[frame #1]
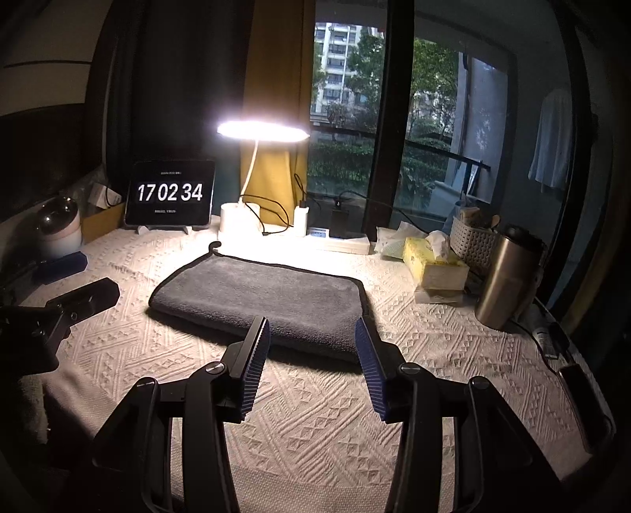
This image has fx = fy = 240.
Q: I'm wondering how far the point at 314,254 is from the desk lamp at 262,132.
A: roughly 26.6 centimeters
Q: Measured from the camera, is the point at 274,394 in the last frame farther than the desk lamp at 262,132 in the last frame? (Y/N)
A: N
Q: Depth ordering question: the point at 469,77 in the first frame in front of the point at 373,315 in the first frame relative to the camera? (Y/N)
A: N
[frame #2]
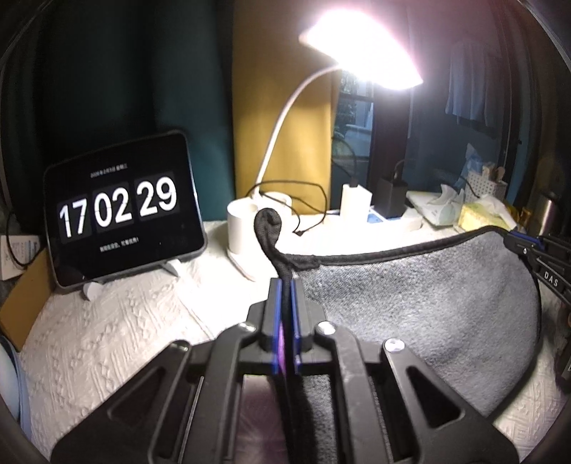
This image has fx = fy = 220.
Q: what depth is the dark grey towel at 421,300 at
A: roughly 12.0 centimeters
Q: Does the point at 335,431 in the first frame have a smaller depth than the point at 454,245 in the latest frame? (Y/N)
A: N
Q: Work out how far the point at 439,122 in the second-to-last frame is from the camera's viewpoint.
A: roughly 224.9 centimeters
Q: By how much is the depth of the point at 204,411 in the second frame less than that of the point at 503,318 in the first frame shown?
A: 26.2 centimeters
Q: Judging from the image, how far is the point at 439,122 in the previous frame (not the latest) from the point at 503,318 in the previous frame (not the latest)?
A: roughly 283.2 centimeters
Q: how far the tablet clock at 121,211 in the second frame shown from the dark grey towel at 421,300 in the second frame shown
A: roughly 33.5 centimeters
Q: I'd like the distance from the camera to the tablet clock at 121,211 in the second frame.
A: roughly 23.2 centimeters
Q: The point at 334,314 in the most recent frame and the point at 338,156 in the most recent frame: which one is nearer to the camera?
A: the point at 334,314 in the most recent frame
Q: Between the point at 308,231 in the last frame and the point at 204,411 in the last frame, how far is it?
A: roughly 32.0 centimeters
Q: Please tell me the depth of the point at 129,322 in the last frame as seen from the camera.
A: roughly 18.1 centimeters
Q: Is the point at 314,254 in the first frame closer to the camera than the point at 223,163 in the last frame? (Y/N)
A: N
